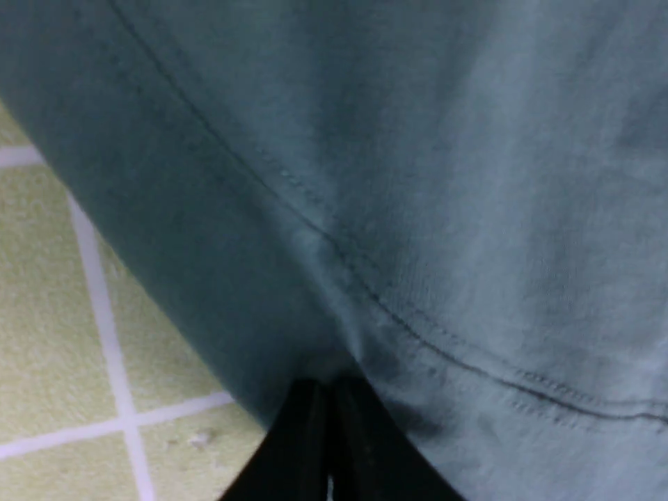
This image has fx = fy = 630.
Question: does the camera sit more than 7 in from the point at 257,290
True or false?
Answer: false

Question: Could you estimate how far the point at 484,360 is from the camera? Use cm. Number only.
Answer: 12.0

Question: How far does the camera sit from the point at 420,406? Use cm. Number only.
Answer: 12.0

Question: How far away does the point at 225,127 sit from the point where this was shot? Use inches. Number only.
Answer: 3.8

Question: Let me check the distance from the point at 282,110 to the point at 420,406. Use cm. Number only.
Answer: 6.1

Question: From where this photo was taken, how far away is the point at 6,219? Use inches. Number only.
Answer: 3.6

